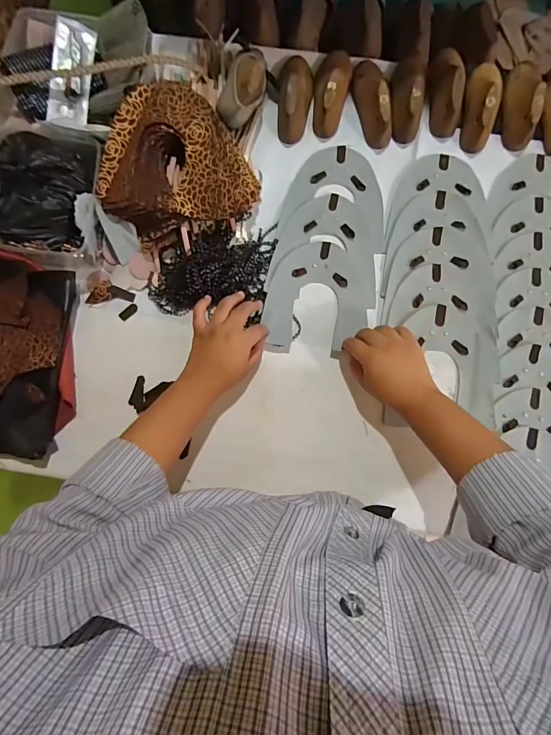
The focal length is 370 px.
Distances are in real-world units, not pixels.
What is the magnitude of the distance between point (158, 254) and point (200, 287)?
0.081 metres

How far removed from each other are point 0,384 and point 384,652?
1.660ft

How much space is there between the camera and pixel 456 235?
1.736 ft

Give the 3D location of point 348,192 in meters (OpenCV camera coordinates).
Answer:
(0.106, -0.256, 0.547)

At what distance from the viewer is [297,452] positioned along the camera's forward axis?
19.29 inches

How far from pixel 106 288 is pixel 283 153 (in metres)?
0.329

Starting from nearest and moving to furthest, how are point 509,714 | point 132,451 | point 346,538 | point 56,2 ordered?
point 509,714
point 346,538
point 132,451
point 56,2

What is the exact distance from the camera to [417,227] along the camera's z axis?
0.533 metres

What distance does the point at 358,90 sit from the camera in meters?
0.566

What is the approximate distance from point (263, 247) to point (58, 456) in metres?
0.393

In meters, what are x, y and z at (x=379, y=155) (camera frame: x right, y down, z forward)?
(0.155, -0.318, 0.561)

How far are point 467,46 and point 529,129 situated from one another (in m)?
0.243

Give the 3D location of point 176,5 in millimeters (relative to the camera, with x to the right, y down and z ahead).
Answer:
(-192, -703, 725)

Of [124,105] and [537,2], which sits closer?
[124,105]

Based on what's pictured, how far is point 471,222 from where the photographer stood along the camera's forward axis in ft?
1.739

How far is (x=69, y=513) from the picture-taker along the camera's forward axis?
0.314 metres

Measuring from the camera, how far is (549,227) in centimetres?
53.0

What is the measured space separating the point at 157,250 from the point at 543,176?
1.862 feet

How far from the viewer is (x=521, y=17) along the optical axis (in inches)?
29.64

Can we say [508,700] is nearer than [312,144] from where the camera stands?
Yes

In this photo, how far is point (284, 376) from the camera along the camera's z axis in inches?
19.86

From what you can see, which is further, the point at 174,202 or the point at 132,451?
the point at 174,202

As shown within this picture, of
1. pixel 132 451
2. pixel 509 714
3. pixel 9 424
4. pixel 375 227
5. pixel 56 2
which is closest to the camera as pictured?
pixel 509 714
